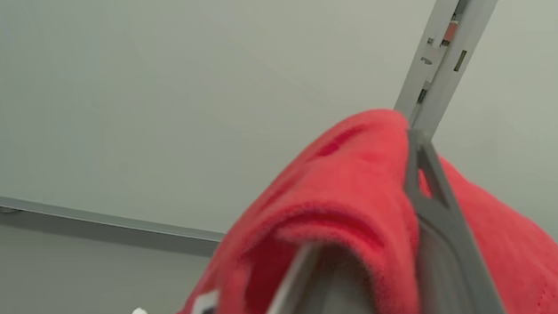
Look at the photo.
Input: Report the depth value at the spot at pixel (458, 96). Give it in inches.
Output: approximately 24.5 in
Input: For the spot at pixel (137, 285) and the spot at pixel (378, 60), how much farther from the camera is the first? Give it in inches.
Output: approximately 6.5 in
Input: Depth to the spot at pixel (444, 80), please. Give it in inches.
Output: approximately 24.1 in
Input: Report the depth value at the spot at pixel (494, 173). Give it in inches.
Output: approximately 27.2 in
Input: Give me the depth of the spot at pixel (24, 78). Give it in inches.
Output: approximately 26.0 in
Input: For this image, determine the depth of the spot at pixel (338, 70). Give it in inches.
Output: approximately 24.3 in
Input: What's the 3D distance the spot at pixel (444, 80) to the spot at pixel (24, 78)? Give it in inches.
Output: approximately 22.9 in
Input: If you stretched a string from the spot at pixel (378, 60) straight to the spot at pixel (458, 96), how long would it be? Give it in inches.
Output: approximately 5.4 in
